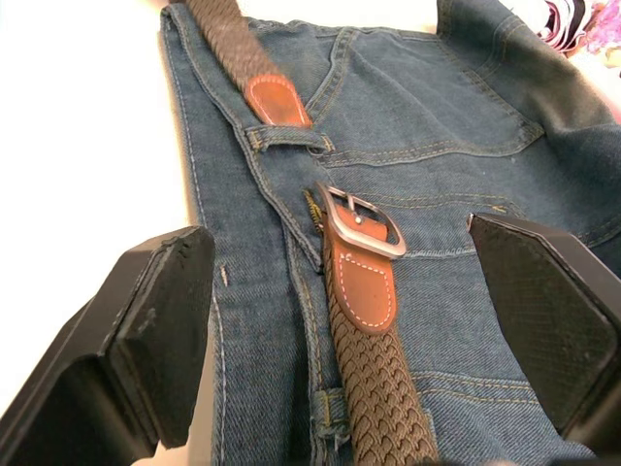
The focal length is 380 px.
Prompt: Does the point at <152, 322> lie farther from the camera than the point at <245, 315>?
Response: no

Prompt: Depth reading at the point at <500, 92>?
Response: ~32.2 centimeters

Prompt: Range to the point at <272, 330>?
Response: ~13.9 centimeters

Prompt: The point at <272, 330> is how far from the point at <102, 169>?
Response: ~11.0 centimeters

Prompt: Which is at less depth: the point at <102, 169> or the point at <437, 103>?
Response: the point at <102, 169>

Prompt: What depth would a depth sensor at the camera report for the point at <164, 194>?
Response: ~17.8 centimeters

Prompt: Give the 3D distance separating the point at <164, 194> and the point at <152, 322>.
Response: ~12.6 centimeters

